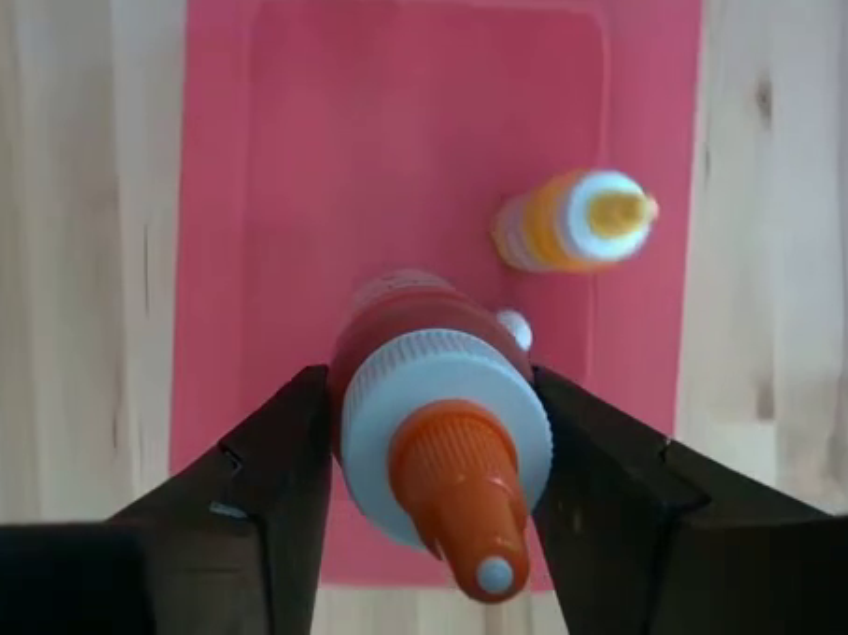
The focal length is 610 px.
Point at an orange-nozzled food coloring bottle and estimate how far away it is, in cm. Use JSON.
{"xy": [441, 428], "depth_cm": 7.6}
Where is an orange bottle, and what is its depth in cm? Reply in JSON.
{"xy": [574, 223], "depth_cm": 18.8}
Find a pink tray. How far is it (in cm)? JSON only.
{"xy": [342, 150], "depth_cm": 28.2}
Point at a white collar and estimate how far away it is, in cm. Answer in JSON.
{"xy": [381, 421], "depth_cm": 8.0}
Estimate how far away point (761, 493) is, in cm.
6.3
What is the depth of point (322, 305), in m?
0.285
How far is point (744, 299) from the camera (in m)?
0.291
